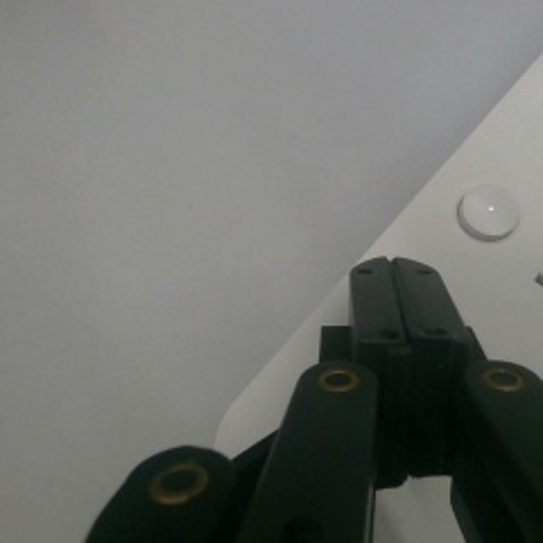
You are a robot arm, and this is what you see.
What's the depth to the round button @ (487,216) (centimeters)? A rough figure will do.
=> Around 12 centimeters.
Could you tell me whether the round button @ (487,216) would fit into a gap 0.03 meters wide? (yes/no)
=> Yes.
